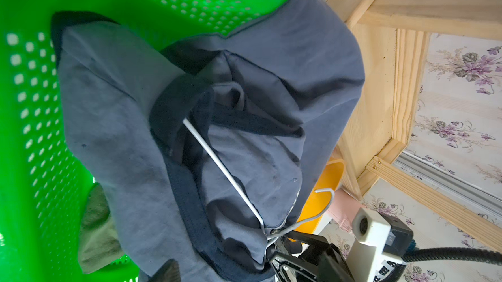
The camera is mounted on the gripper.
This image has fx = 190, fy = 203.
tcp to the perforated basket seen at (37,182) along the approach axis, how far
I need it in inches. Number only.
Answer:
1.0
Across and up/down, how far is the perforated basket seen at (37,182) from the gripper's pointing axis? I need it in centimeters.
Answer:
11.6 left and 3.1 up
